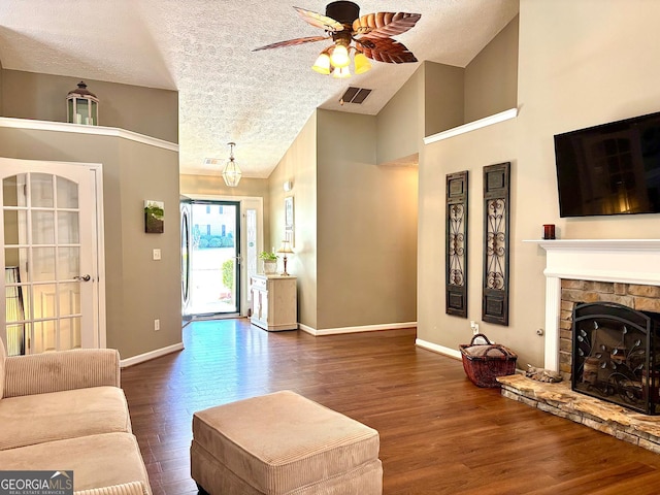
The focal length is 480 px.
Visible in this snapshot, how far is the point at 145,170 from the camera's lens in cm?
511

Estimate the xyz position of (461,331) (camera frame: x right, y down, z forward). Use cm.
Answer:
(143, 92, 521)

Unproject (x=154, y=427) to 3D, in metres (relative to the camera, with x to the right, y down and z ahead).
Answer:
(-1.20, 1.23, 3.27)

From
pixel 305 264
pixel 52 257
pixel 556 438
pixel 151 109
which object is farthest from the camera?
pixel 305 264

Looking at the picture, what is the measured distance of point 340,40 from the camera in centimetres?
326

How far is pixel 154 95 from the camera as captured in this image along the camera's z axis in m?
5.48

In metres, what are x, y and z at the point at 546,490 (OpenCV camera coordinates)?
(1.11, 1.24, 2.45)

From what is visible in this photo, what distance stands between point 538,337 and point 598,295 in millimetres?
738

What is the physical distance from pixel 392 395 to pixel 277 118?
4.11 metres

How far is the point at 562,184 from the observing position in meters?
3.88

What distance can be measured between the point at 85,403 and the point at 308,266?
4474mm

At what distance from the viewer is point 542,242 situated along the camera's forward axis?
4.00m

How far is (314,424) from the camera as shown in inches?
86.0

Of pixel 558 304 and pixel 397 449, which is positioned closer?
pixel 397 449

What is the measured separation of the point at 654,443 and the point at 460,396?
137 centimetres

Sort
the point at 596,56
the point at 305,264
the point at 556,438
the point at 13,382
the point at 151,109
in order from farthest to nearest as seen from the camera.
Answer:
the point at 305,264 > the point at 151,109 > the point at 596,56 > the point at 556,438 > the point at 13,382

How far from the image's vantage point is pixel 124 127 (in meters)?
5.32

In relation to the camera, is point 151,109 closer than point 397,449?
No

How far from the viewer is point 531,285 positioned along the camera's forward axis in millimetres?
4309

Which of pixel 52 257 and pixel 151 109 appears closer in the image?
pixel 52 257

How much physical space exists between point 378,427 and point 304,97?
169 inches

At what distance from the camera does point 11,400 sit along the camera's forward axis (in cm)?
241

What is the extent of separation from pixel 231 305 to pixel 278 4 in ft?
16.9
